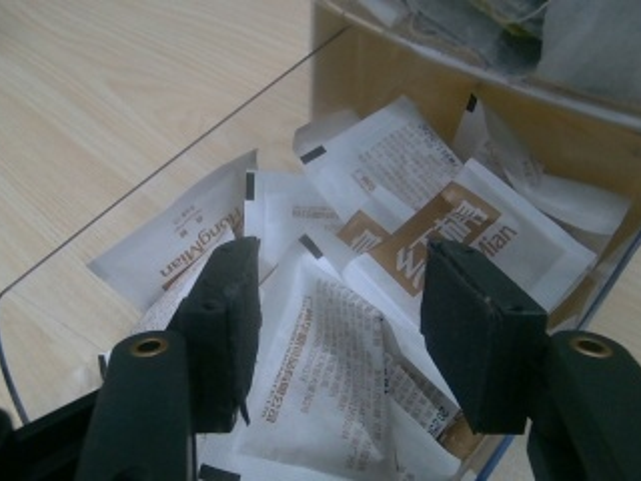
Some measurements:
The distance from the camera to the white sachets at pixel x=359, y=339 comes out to 106 mm.
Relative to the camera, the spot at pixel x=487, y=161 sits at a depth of 151 mm.
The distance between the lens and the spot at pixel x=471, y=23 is 104 mm.
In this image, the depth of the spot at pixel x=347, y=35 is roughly 164 mm.
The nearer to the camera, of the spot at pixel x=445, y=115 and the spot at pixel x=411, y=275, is the spot at pixel x=411, y=275.
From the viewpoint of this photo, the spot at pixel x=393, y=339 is 120 mm away.
